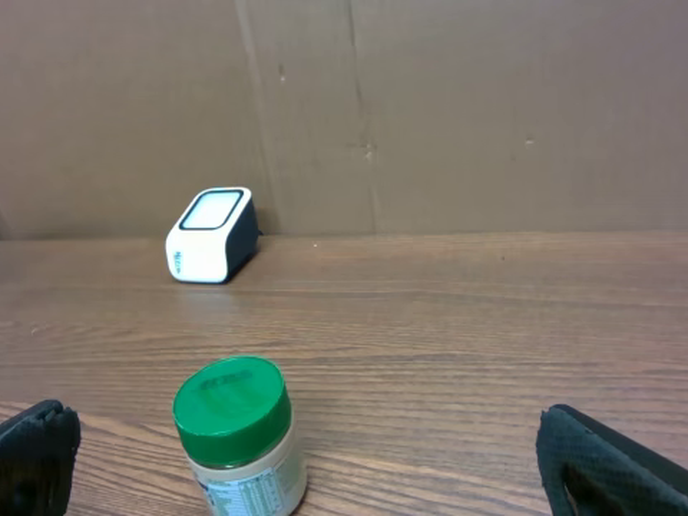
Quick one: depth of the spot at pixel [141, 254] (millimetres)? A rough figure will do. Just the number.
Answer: 704
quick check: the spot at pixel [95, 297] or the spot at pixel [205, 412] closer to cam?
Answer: spot at pixel [205, 412]
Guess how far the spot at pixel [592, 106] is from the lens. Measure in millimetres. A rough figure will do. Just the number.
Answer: 517
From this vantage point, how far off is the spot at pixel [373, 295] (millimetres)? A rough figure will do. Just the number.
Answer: 503
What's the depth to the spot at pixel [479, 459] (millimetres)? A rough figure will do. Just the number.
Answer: 303
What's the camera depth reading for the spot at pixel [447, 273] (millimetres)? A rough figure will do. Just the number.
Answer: 528
